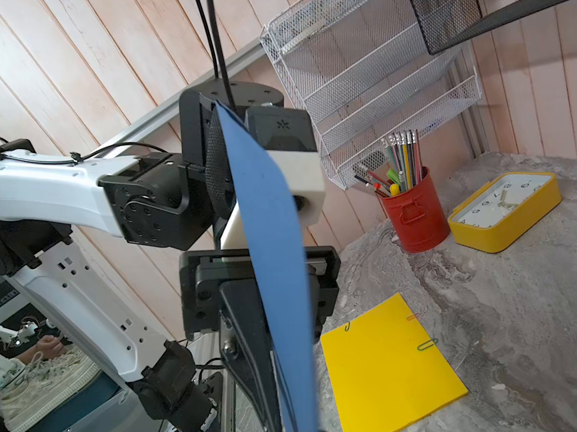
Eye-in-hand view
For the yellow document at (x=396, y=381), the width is 15.0 centimeters.
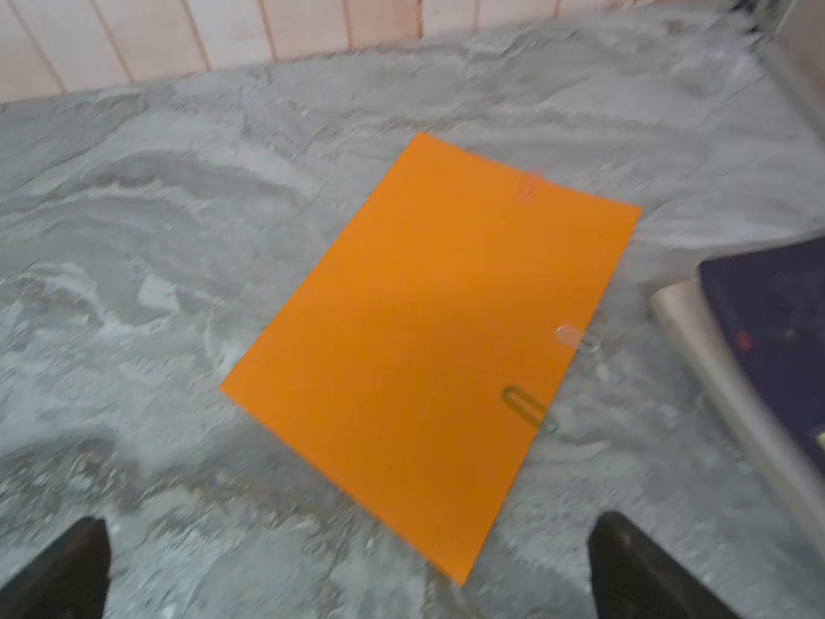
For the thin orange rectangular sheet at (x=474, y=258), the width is 15.5 centimeters.
